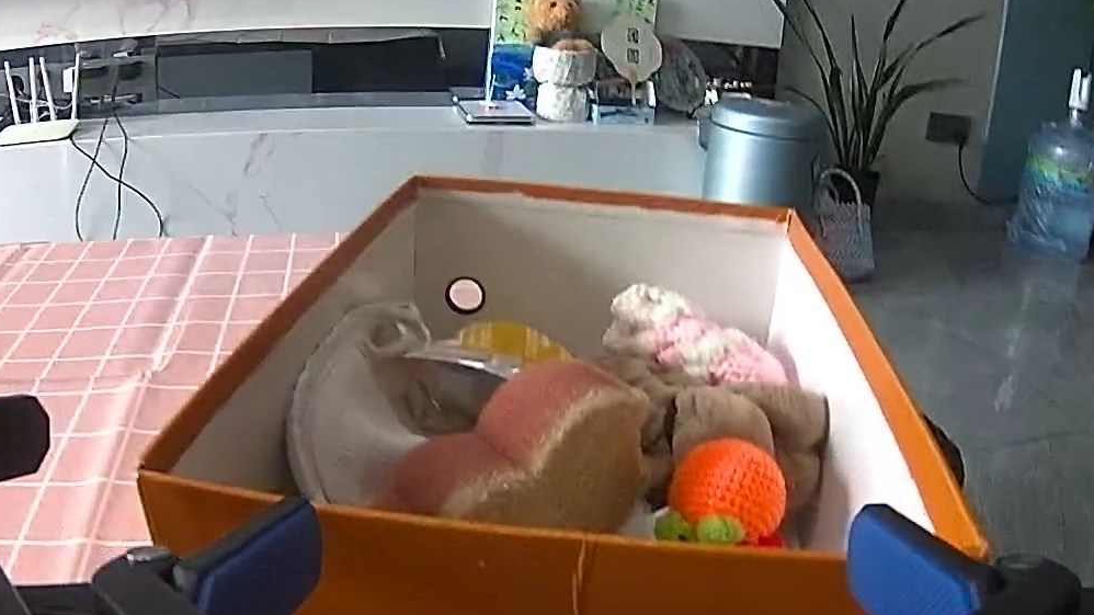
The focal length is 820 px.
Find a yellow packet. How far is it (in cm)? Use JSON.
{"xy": [509, 340], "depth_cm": 37.4}
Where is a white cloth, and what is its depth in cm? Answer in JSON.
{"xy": [344, 420], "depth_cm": 30.0}
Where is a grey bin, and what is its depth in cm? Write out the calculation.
Pixel: (761, 151)
Edges: (703, 143), (819, 160)
Span in pixels = √((819 − 703)² + (160 − 143)²) = 117 px
Real span ≈ 24.3 cm
Distance from the camera = focal length × real span / span in pixels = 820 × 24.3 / 117 = 170.3 cm
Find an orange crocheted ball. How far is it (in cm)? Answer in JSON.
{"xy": [728, 482], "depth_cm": 27.8}
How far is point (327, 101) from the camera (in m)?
1.79
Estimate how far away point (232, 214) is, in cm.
158.6
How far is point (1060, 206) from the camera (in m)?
2.17
